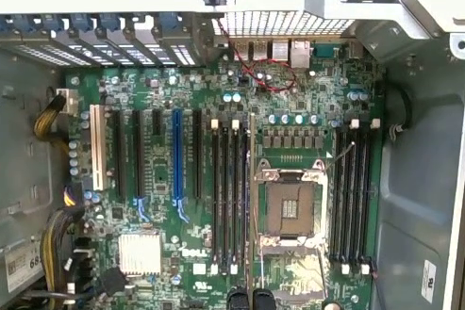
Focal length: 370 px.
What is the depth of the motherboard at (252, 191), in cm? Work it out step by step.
Actual size ≈ 30.6 cm
Opposite edges: (82, 198), (377, 187)
Size in the image = √((377 − 82)² + (198 − 187)²) = 295 px
Depth = focal length × actual size / size in the image = 370 × 30.6 / 295 = 38.4 cm
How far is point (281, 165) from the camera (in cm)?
38.1
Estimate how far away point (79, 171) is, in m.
0.390
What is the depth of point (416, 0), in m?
0.218
